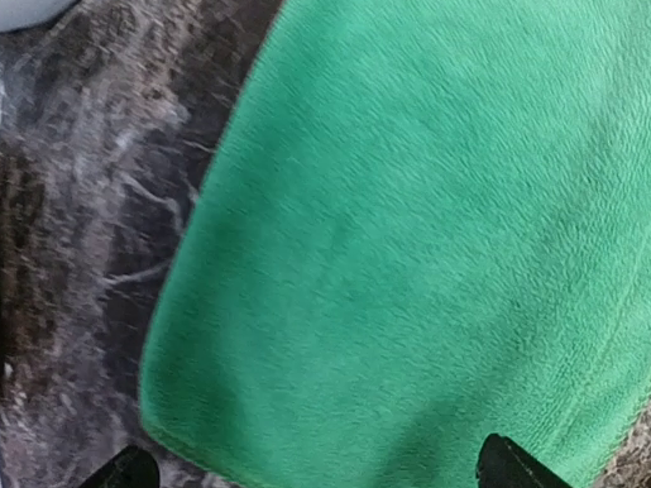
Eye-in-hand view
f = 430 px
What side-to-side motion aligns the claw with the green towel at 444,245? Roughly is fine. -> 0.04 meters right
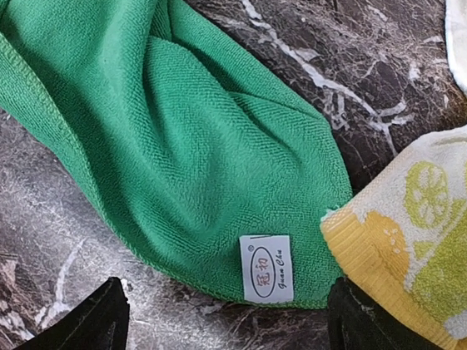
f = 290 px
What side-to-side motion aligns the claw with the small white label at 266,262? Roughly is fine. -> 0.02 meters right
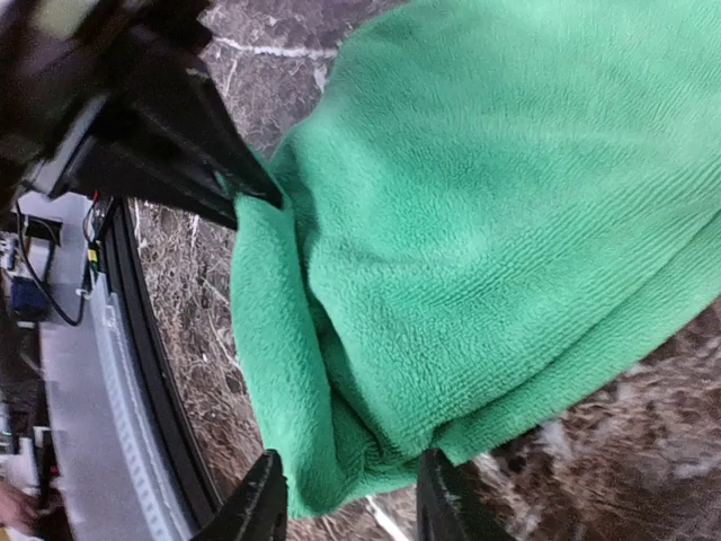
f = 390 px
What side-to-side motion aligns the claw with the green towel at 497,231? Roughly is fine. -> 0.04 meters right
